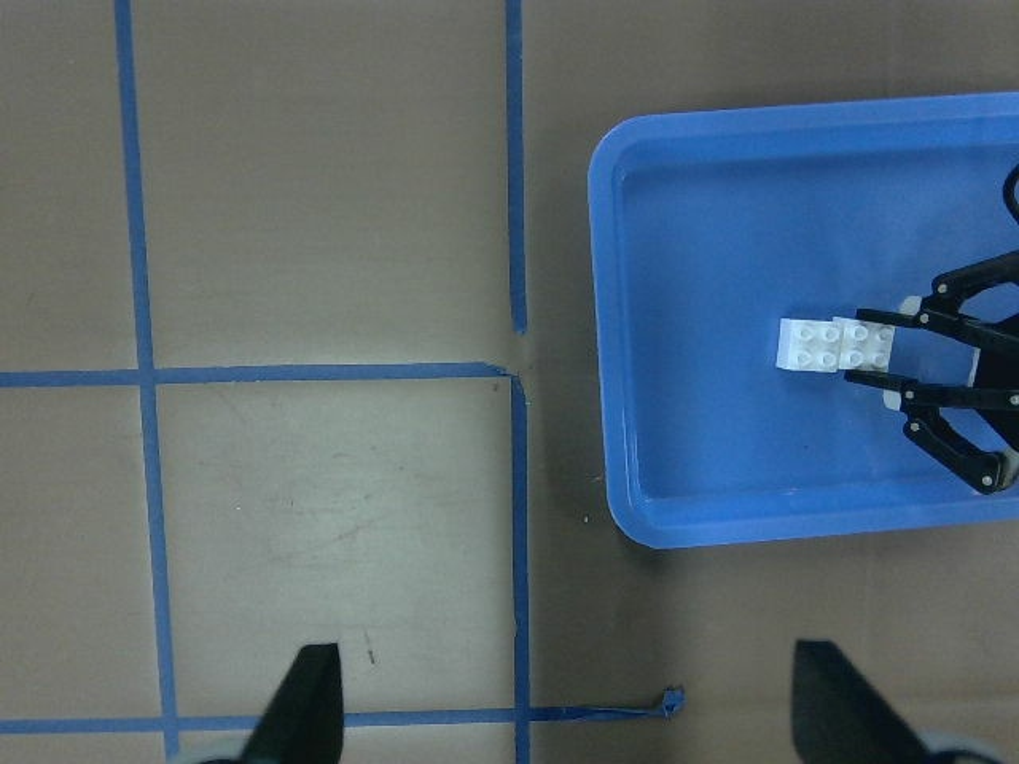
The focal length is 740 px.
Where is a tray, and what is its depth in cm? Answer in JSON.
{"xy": [744, 218], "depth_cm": 47.6}
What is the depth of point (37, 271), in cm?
46.9
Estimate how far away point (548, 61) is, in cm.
46.3
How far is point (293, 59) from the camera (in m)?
0.46
